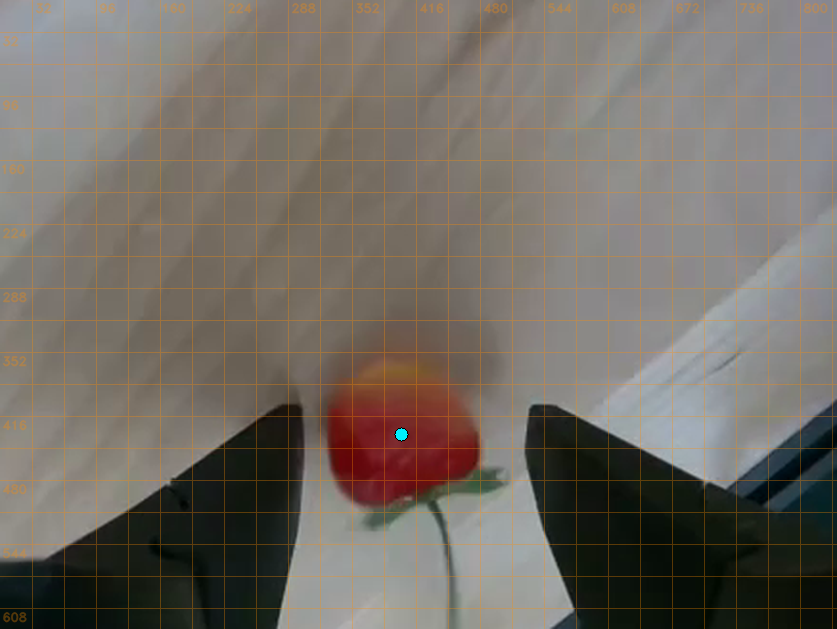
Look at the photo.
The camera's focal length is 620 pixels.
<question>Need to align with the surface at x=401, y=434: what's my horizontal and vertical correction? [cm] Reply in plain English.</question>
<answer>Move 0.4 cm left and 0.2 cm up.</answer>
